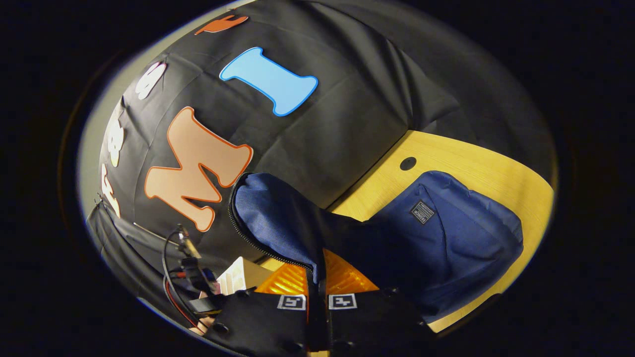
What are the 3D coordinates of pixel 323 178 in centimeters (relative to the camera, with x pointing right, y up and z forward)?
(1.9, 1.6, 48.2)

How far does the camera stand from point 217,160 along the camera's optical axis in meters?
0.38

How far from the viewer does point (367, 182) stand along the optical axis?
0.50 m

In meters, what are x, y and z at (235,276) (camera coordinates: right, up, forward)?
(-0.267, -0.349, 0.381)

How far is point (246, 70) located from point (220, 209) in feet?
1.61

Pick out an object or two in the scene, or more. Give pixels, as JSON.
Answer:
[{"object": "yellow wooden bench", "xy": [476, 163]}]

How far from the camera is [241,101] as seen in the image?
1.149 ft

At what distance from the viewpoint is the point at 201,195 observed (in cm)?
38.4

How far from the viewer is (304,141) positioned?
16.73 inches

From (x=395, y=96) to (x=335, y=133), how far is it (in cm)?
26.9

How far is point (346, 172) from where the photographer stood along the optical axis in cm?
49.4

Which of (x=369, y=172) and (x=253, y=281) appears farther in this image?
(x=369, y=172)

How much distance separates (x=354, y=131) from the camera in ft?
1.46

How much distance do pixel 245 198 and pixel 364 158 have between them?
0.44 meters

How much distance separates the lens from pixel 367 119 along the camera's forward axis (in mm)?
437

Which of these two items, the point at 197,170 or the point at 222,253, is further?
the point at 222,253

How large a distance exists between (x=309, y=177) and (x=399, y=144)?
34.6 cm
